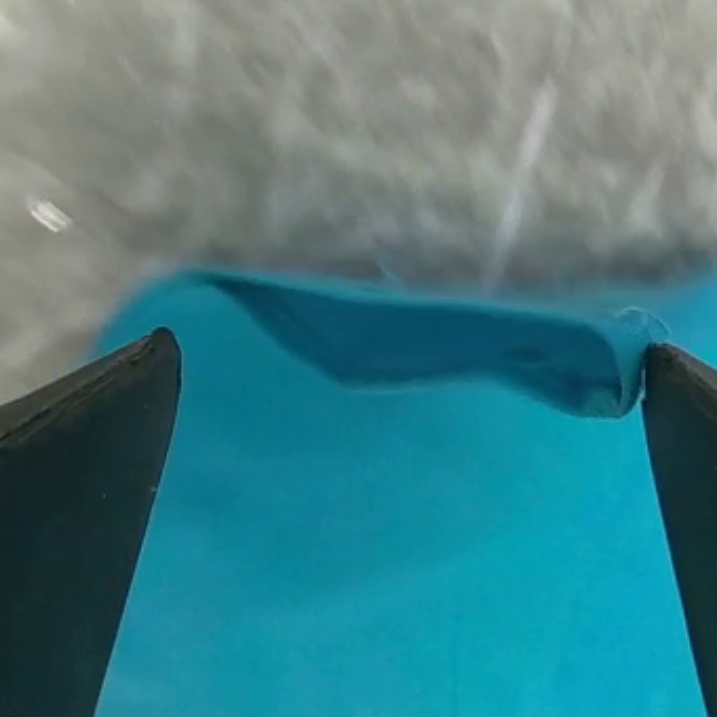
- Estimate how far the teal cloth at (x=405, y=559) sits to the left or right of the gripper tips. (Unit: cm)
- left 0.8 cm
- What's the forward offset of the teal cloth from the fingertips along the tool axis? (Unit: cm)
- 2.7 cm
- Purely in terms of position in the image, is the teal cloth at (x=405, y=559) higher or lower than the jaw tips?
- lower
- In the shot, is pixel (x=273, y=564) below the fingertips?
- yes
